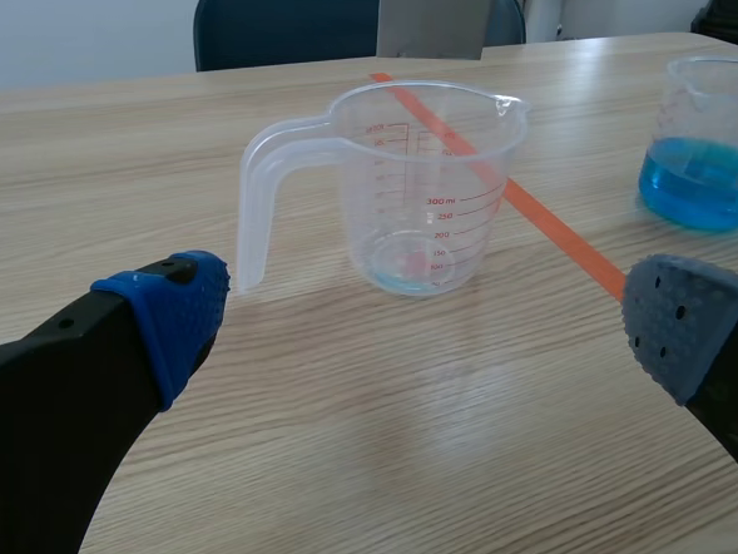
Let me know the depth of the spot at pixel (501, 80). Maybe 21.5 inches.
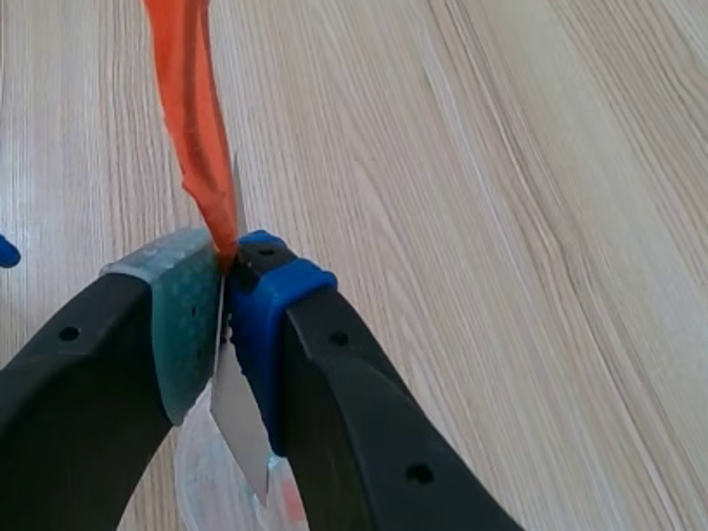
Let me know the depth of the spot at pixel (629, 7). Maybe 19.9 inches.
